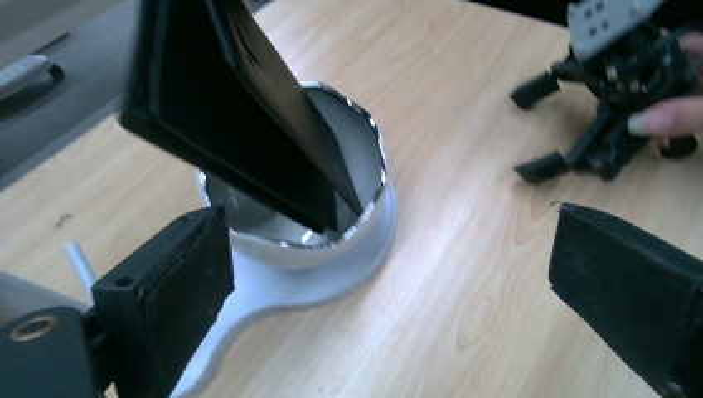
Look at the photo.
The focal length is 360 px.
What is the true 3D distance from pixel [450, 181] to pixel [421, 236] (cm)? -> 6.3
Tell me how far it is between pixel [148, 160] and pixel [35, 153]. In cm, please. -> 134.3
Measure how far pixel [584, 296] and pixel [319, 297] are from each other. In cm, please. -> 21.2
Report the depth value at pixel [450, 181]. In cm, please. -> 33.0
